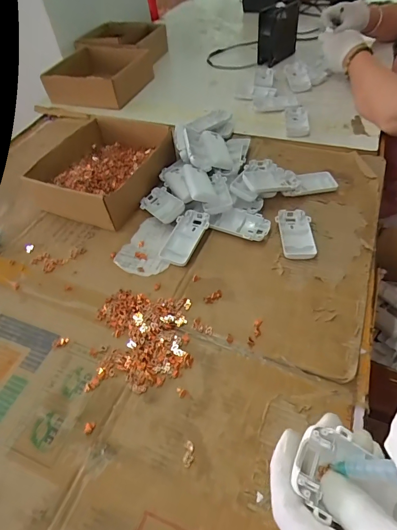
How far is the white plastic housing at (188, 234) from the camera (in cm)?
53.5
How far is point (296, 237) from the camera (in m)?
0.53
